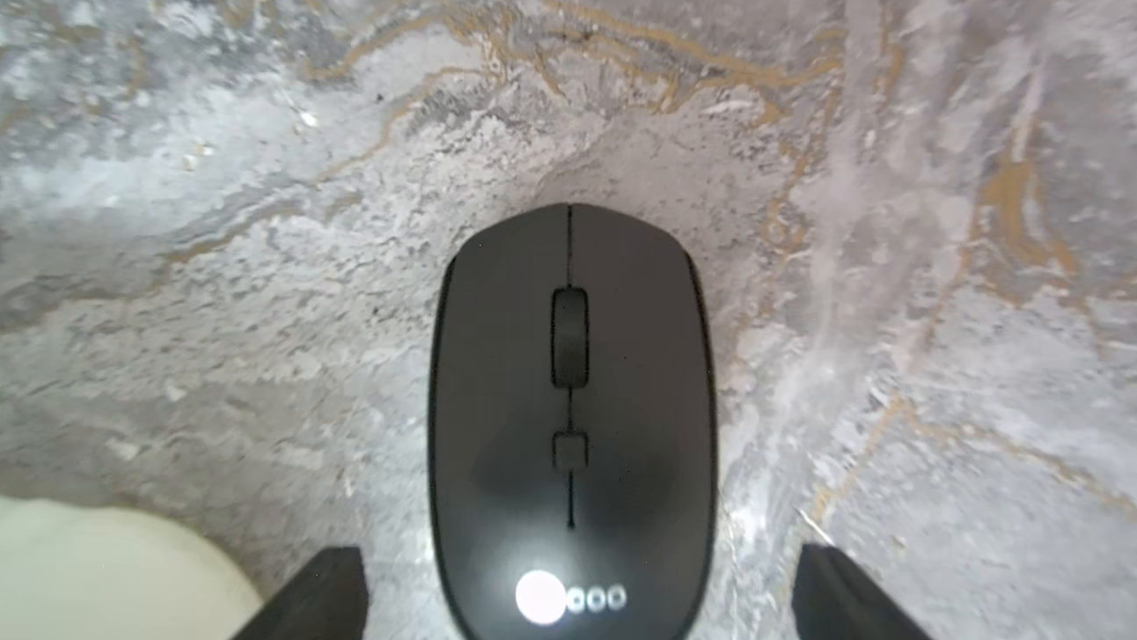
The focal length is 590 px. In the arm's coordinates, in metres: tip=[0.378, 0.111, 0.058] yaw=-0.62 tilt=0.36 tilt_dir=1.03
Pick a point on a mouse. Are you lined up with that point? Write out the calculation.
Mouse: at (575, 430)
Going straight down, the gripper lands at: (591, 509)
Offset right in the picture ≈ -0.003 m
Offset up in the picture ≈ 0.015 m
Picture right, in the arm's axes = (cos(yaw), sin(yaw)) = (cos(-0.62), sin(-0.62)) = (0.814, -0.581)
Picture up, in the arm's axes = (-sin(yaw), cos(yaw)) = (0.581, 0.814)
Move = offset right × picture right + offset up × picture up = -0.003 × (0.814, -0.581) + 0.015 × (0.581, 0.814) = (0.006, 0.014) m
New position = tip + move = (0.378, 0.111) + (0.006, 0.014) = (0.384, 0.125) m
Length of the move = √(0.006² + 0.014²) = 0.015 m
Lined up (within 0.02 m)? 0.015 < 0.02, so yes
